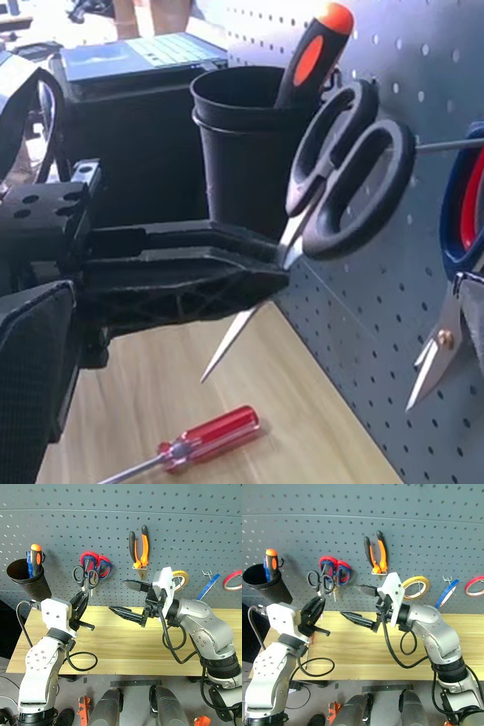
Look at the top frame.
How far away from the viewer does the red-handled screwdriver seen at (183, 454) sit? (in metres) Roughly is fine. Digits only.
0.42
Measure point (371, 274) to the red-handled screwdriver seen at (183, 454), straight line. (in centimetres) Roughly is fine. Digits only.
20
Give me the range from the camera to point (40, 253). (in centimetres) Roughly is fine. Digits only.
18
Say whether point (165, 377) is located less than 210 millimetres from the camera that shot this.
nope
